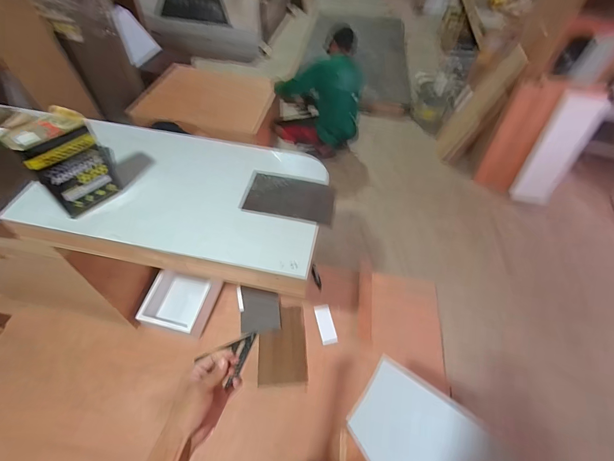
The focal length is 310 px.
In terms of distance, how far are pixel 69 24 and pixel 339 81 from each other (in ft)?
6.009

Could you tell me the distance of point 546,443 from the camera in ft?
4.788

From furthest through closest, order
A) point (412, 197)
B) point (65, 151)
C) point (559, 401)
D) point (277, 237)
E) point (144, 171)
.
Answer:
point (412, 197) → point (559, 401) → point (277, 237) → point (144, 171) → point (65, 151)

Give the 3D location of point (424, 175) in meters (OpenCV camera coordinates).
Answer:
(0.927, -0.435, 2.453)

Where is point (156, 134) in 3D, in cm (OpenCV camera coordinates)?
(-53.2, -34.1, 109.5)

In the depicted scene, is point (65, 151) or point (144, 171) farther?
point (144, 171)

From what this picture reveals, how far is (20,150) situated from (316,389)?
4.276ft

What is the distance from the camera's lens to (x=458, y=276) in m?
1.930

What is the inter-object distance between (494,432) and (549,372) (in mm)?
412

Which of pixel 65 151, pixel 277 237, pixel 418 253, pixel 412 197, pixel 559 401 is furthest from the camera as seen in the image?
pixel 412 197

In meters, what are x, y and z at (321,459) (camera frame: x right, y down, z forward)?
(0.057, 0.903, 1.223)

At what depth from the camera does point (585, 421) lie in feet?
4.614

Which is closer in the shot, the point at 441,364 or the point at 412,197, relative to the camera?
the point at 441,364

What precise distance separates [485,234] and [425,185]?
56.4 centimetres

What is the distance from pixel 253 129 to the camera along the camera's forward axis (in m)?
2.197

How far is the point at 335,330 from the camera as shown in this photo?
1.526 m

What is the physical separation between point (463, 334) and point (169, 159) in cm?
174.6

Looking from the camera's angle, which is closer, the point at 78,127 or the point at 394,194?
the point at 78,127

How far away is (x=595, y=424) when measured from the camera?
1.383 meters

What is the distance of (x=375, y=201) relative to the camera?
8.317 ft

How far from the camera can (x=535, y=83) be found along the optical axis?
2115mm

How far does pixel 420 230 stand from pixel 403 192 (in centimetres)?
36.4

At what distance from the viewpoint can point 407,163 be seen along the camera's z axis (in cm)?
249.9
